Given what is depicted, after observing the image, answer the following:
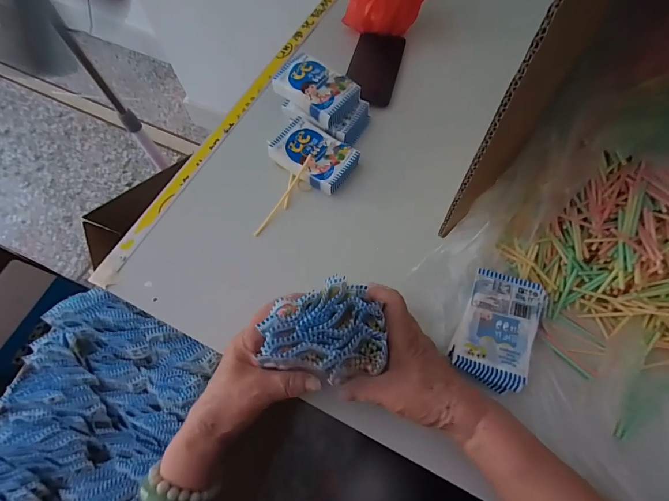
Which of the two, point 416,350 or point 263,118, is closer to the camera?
point 416,350

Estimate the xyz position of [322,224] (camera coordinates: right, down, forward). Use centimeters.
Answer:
(-1.6, -3.5, 46.2)

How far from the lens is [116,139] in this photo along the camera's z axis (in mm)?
1383

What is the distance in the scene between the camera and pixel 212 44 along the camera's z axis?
3.930 ft

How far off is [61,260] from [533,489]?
4.568 feet

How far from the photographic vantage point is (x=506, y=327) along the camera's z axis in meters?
0.361

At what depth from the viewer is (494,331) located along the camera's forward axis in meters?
0.362

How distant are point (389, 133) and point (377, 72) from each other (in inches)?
4.84

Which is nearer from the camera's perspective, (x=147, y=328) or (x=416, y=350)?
(x=416, y=350)

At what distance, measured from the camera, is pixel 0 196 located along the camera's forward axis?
1288 millimetres

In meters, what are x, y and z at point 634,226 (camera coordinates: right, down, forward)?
(0.306, -0.024, 0.356)

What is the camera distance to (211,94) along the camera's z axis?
4.228ft

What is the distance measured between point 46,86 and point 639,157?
2.046 metres

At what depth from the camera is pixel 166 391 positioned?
444 mm

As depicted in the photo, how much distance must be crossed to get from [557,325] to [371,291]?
0.219 metres

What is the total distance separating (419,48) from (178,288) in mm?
511

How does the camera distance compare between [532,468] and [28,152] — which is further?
[28,152]

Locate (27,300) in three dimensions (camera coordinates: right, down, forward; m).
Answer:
(-0.592, 0.098, 0.676)

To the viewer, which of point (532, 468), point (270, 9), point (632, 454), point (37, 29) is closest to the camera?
point (532, 468)

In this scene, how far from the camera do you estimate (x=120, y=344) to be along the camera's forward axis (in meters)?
0.463

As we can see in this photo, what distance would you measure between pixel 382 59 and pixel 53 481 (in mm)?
720

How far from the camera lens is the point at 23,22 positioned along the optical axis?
0.595m

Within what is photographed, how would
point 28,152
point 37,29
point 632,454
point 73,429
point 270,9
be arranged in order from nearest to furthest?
point 632,454
point 73,429
point 37,29
point 270,9
point 28,152
